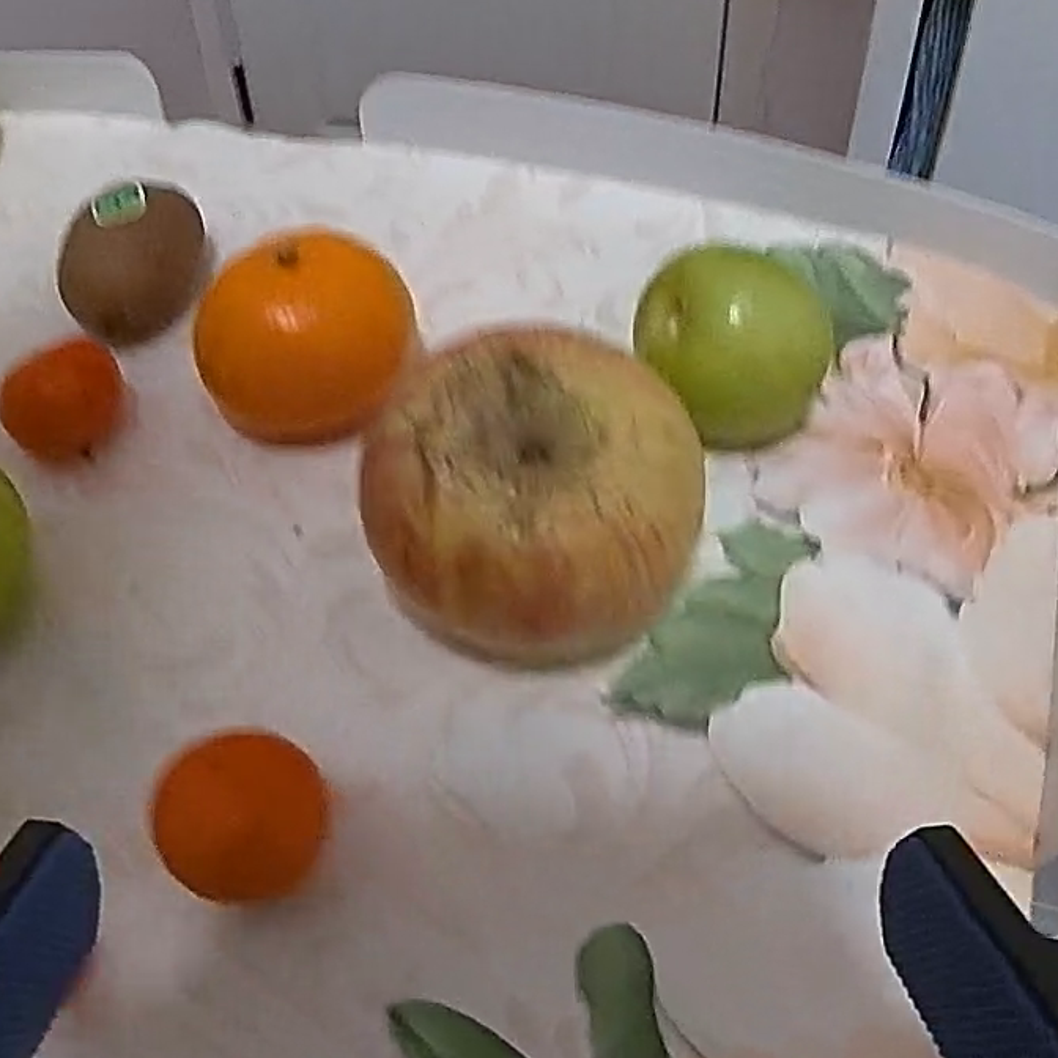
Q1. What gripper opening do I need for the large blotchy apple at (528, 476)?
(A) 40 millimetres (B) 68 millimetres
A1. B

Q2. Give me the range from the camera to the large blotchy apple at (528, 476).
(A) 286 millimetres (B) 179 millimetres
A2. B

